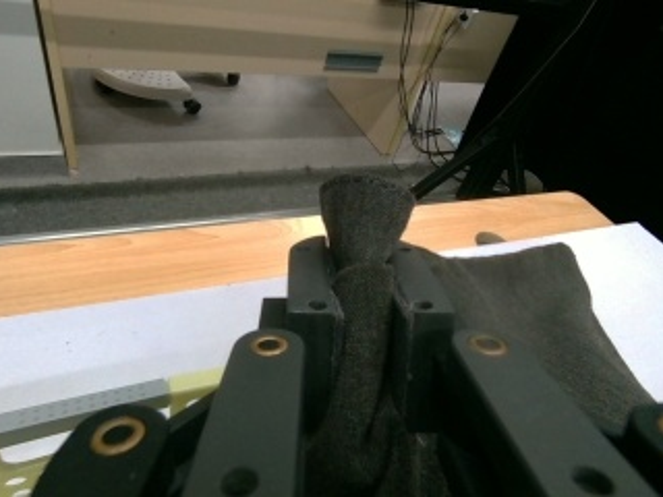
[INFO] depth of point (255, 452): 5.1 cm
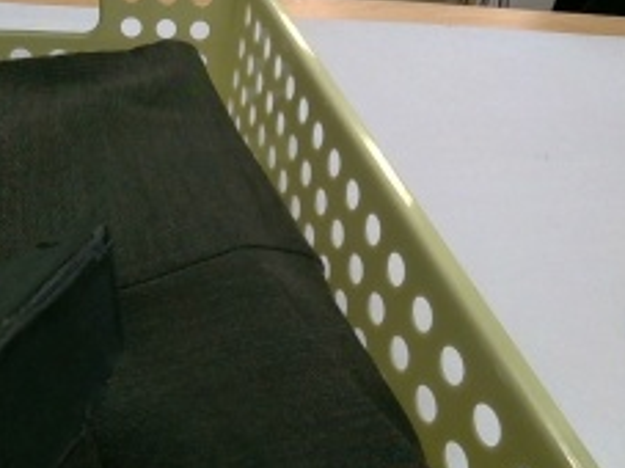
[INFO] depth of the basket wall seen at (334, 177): 18.6 cm
